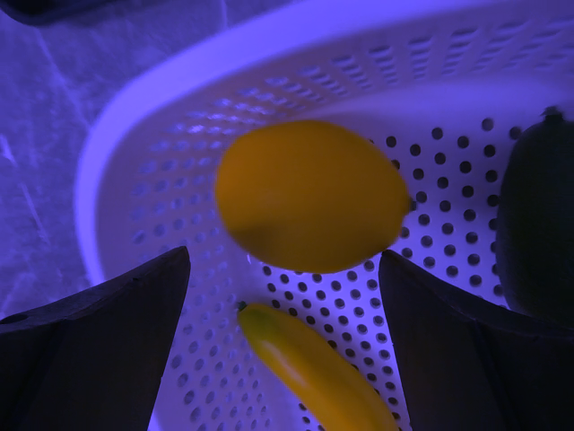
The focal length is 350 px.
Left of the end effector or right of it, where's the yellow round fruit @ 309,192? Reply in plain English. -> Going by the photo, right.
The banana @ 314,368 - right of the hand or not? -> yes
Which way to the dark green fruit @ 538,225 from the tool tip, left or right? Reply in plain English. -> Looks like right.
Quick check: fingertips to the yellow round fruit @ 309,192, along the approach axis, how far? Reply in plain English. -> 13 mm in the pointing direction.
